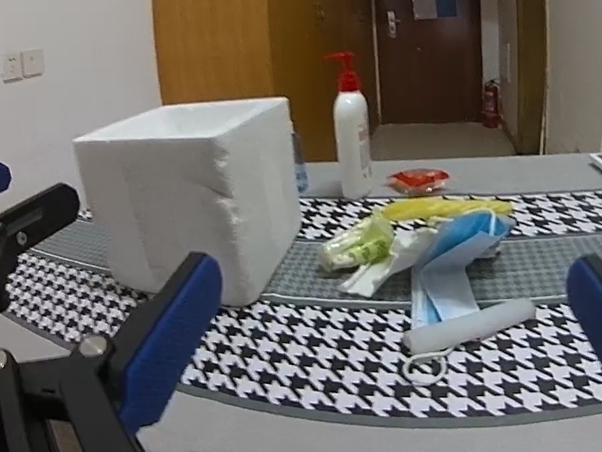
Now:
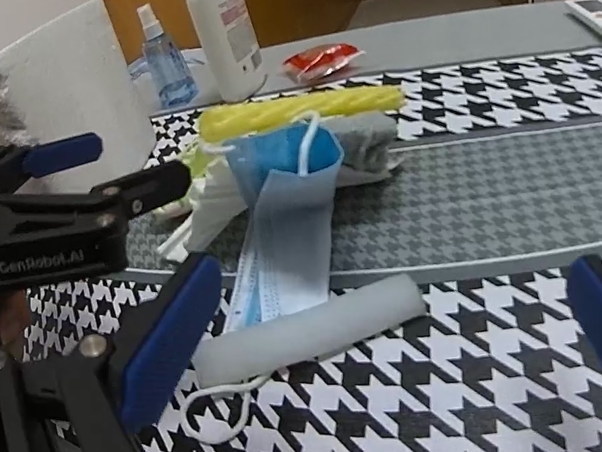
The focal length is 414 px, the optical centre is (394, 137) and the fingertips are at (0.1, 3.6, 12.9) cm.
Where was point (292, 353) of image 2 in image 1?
[465, 336]
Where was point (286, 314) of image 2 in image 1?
[457, 317]
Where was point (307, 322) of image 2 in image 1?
[471, 320]
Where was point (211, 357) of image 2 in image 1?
[415, 339]
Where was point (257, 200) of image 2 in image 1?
[434, 259]
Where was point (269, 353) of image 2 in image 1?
[452, 336]
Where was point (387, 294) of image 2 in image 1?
[516, 306]
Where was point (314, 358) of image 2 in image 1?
[477, 339]
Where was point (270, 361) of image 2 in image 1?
[453, 340]
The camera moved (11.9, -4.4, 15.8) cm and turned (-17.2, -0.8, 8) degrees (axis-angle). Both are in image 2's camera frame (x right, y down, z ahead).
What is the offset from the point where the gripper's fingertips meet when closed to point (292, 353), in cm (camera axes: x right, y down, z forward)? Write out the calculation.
Same point in image 1: (465, 336)
Lens distortion: too large to triangulate
Estimated depth ≈ 15.5 cm
Right of the camera ≈ -4.3 cm
Down from the camera ≈ 9.2 cm
From the fingertips = (right, down, depth) - fingertips = (-4.3, 9.2, 15.5) - (0.1, 3.6, 12.9) = (-4.4, 5.6, 2.6) cm
Between the fingers? no
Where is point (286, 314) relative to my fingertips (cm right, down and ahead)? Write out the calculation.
Same point in image 1: (457, 317)
Lens distortion: too large to triangulate
Estimated depth ≈ 17.0 cm
Right of the camera ≈ -4.9 cm
Down from the camera ≈ 8.0 cm
From the fingertips = (right, down, depth) - fingertips = (-4.9, 8.0, 17.0) - (0.1, 3.6, 12.9) = (-5.0, 4.4, 4.1) cm
Between the fingers? no
